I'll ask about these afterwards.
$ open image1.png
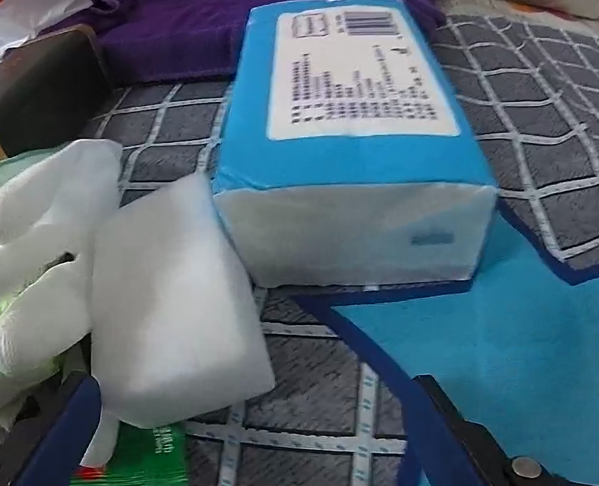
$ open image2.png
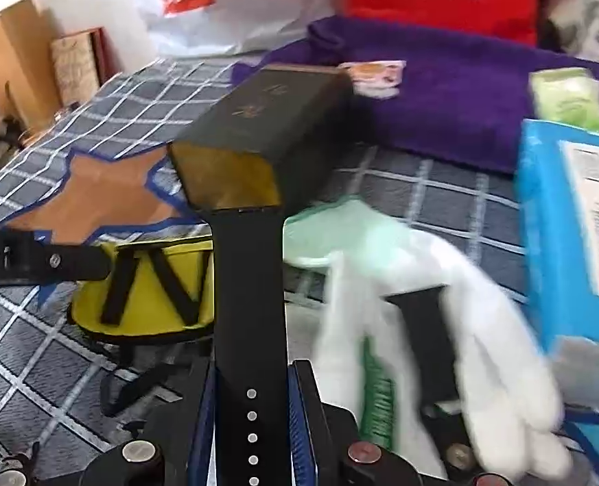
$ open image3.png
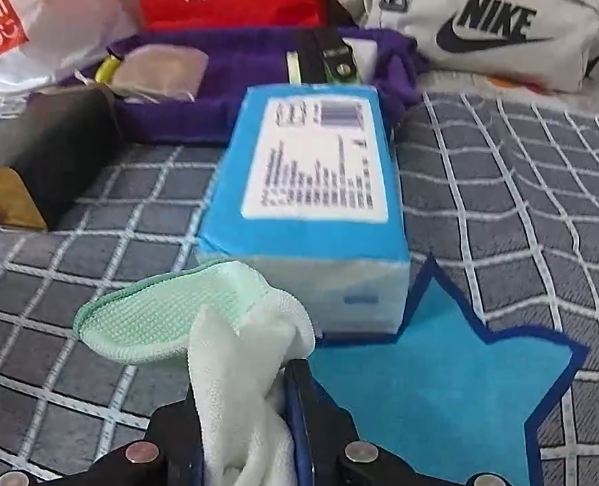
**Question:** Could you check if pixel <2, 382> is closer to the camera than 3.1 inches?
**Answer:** No

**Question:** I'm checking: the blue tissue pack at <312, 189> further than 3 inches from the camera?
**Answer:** Yes

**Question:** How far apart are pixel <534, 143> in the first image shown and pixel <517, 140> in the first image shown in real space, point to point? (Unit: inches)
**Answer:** It comes to 0.4 inches.

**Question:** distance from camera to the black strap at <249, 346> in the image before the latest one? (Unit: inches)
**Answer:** Roughly 4.4 inches.

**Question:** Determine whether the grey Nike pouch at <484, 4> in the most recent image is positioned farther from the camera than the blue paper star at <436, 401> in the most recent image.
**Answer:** Yes

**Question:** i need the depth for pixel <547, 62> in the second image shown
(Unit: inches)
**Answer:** Around 14.3 inches.

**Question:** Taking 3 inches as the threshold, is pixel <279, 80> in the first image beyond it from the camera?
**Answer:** Yes

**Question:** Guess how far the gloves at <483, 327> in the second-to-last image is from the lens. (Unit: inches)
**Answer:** 6.5 inches or so.

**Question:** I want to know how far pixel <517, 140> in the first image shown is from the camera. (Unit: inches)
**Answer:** Estimated at 8.1 inches.

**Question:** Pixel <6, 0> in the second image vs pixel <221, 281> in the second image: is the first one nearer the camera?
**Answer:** No

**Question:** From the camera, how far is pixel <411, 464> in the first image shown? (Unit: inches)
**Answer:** Roughly 4.6 inches from the viewpoint.

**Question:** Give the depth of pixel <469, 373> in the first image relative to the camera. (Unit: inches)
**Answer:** That's 5.2 inches.

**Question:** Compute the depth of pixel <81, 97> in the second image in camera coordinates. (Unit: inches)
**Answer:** 31.9 inches.

